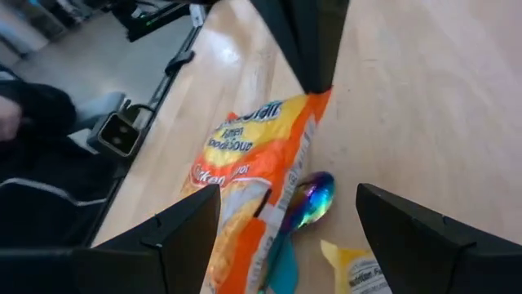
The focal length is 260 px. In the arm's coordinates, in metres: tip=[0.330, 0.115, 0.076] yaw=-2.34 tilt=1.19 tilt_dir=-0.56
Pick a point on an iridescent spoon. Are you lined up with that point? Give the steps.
Iridescent spoon: at (307, 203)
Going straight down, the gripper lands at: (329, 246)
Error right in the picture ~ -0.007 m
Error up in the picture ~ 0.026 m
Picture right, in the arm's axes = (cos(yaw), sin(yaw)) = (cos(-2.34), sin(-2.34)) = (-0.696, -0.718)
Picture up, in the arm's axes = (-sin(yaw), cos(yaw)) = (0.718, -0.696)
Move = error right * picture right + error up * picture up = -0.007 * (-0.696, -0.718) + 0.026 * (0.718, -0.696) = (0.024, -0.013) m
New position = tip + move = (0.330, 0.115) + (0.024, -0.013) = (0.354, 0.102) m
Length of the move = sqrt(0.024**2 + (-0.013)**2) = 0.027 m
Lined up (within 0.02 m)? 0.027 >= 0.02, so no
